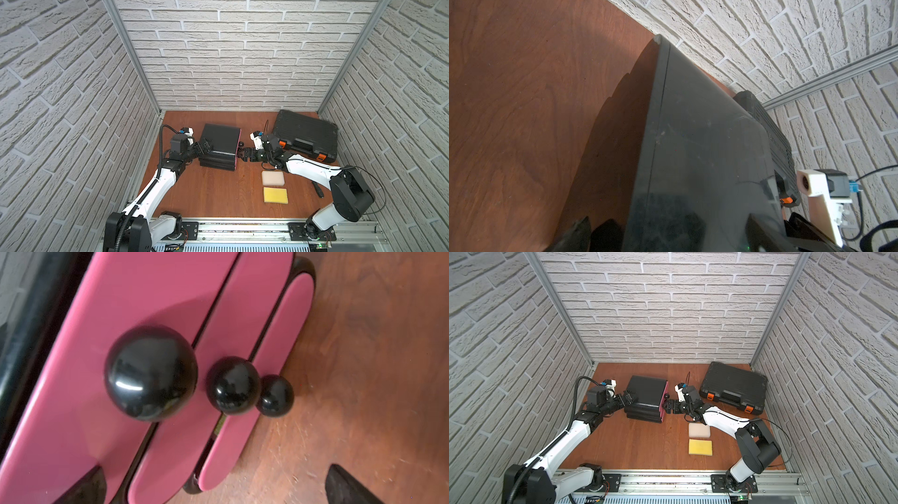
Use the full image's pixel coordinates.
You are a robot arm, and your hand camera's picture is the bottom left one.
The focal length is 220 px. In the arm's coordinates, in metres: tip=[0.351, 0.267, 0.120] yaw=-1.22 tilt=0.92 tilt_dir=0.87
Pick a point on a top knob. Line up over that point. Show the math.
Top knob: at (151, 373)
Where the gripper would land: (290, 454)
Gap right in the image ≈ 0.004 m
Gap up in the image ≈ 0.034 m
Image right, in the arm's axes = (cos(yaw), sin(yaw)) = (cos(-1.22), sin(-1.22)) = (0.344, -0.939)
Image up, in the arm's axes = (-sin(yaw), cos(yaw)) = (0.939, 0.344)
Move = gap right · image right + gap up · image up = 0.004 · (0.344, -0.939) + 0.034 · (0.939, 0.344) = (0.033, 0.008) m
Goal = tip + move = (0.351, 0.267) + (0.033, 0.008) = (0.384, 0.275) m
Length of the move = √(0.033² + 0.008²) = 0.034 m
Lined up before the move (within 0.02 m)? 0.034 ≥ 0.02, so no
